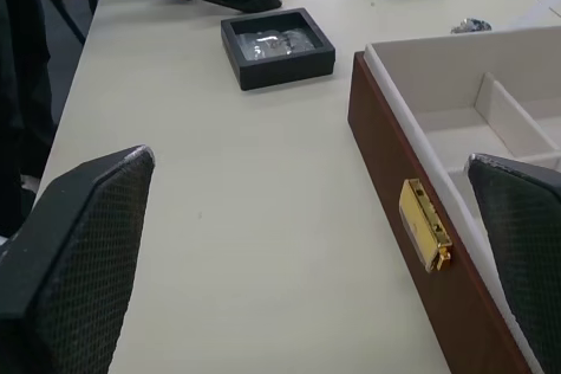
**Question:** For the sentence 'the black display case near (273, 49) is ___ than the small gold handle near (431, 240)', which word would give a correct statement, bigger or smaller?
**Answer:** bigger

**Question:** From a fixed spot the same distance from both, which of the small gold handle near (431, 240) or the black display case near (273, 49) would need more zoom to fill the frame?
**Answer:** the small gold handle

